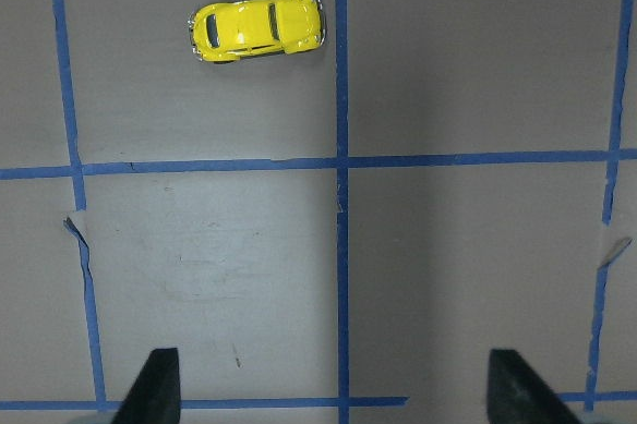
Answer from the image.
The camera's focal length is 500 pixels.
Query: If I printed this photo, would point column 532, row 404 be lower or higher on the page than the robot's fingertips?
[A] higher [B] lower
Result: B
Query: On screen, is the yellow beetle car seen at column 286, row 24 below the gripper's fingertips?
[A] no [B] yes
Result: A
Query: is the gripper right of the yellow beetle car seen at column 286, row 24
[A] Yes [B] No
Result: A
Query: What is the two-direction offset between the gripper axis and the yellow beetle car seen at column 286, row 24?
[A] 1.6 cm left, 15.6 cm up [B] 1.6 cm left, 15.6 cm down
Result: A
